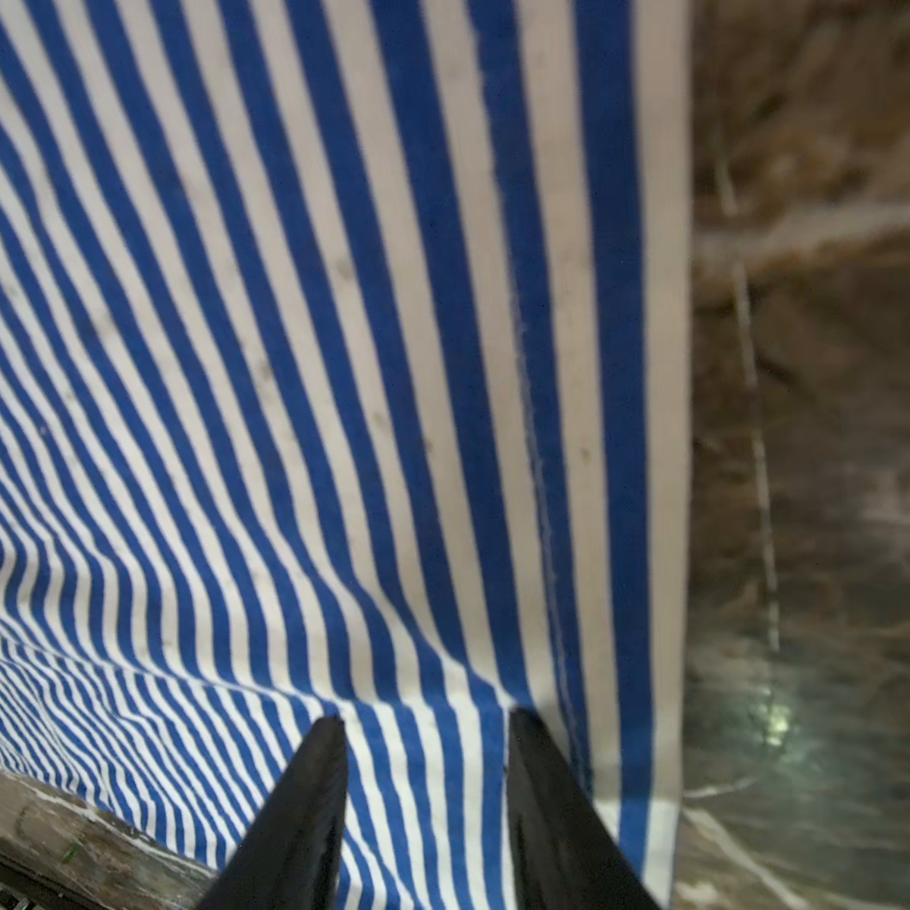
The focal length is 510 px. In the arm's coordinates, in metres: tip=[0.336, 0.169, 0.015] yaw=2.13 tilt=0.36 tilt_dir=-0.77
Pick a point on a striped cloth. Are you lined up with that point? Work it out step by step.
Striped cloth: at (192, 311)
Going straight down, the gripper lands at: (442, 706)
Gap right in the image: about -0.042 m
Gap up in the image: about 0.069 m
Image right, in the arm's axes = (cos(yaw), sin(yaw)) = (cos(2.13), sin(2.13)) = (-0.531, 0.848)
Image up, in the arm's axes = (-sin(yaw), cos(yaw)) = (-0.848, -0.531)
Move = gap right * image right + gap up * image up = -0.042 * (-0.531, 0.848) + 0.069 * (-0.848, -0.531) = (-0.036, -0.072) m
New position = tip + move = (0.336, 0.169) + (-0.036, -0.072) = (0.300, 0.097) m
Distance to move = sqrt((-0.036)^2 + (-0.072)^2) = 0.080 m
Lined up (within 0.02 m)? 0.080 >= 0.02, so no
